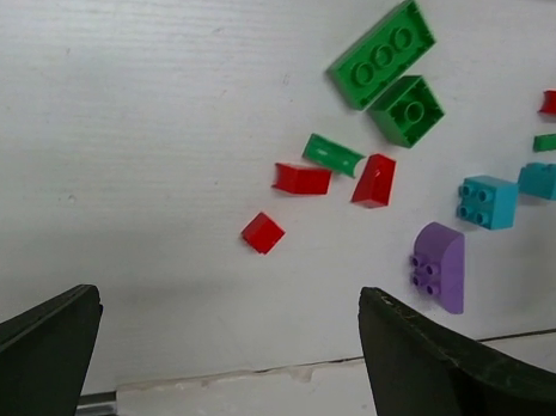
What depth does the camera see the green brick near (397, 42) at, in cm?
28.2 cm or so.
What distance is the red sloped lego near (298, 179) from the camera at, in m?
Looks like 0.284 m.
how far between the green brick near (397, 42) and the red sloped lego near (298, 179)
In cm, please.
Estimated: 10.2 cm.
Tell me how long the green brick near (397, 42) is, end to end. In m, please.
About 0.067 m, I think.
